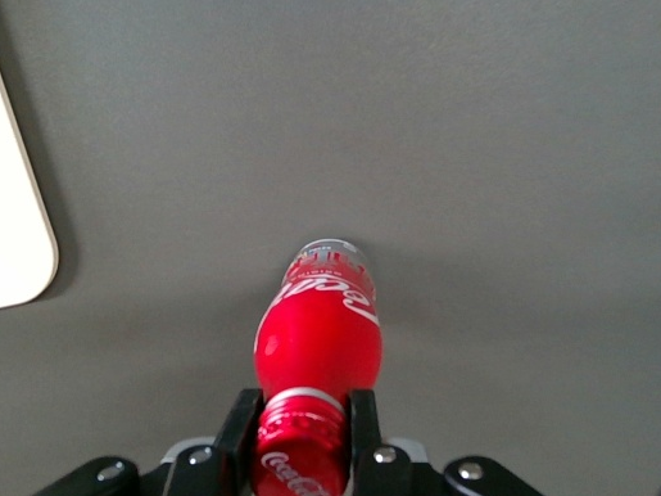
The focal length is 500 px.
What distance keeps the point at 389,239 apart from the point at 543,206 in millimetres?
95

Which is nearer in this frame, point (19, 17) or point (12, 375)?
point (19, 17)

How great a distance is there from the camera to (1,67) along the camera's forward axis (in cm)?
29.0

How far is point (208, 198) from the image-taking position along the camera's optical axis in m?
0.303

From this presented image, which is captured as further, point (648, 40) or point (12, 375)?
point (12, 375)

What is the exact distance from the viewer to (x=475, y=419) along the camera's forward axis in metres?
0.328

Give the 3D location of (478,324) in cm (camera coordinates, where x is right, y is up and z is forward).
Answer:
(9.4, -4.9, 31.5)

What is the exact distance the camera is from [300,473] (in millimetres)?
124

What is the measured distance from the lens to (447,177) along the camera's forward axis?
29.7 centimetres

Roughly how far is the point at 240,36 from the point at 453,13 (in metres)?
0.122

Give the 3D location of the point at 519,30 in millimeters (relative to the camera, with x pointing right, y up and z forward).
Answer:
(107, 124, 279)

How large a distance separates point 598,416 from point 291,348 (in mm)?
263

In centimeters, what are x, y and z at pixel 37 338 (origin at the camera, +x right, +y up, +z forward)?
(-19.4, -6.0, 32.5)

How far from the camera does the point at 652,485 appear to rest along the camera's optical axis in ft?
1.096

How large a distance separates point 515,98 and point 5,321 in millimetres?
351

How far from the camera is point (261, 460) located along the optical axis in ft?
0.407

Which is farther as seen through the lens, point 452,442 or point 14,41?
point 452,442

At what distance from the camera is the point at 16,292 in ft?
1.037

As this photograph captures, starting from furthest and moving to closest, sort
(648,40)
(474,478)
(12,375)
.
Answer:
(12,375) > (648,40) > (474,478)

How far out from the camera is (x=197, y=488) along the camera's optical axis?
9.9 cm

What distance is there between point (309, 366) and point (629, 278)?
0.247 m

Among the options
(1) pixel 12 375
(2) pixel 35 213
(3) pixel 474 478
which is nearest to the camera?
(3) pixel 474 478

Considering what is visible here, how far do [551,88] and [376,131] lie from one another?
10.4 centimetres
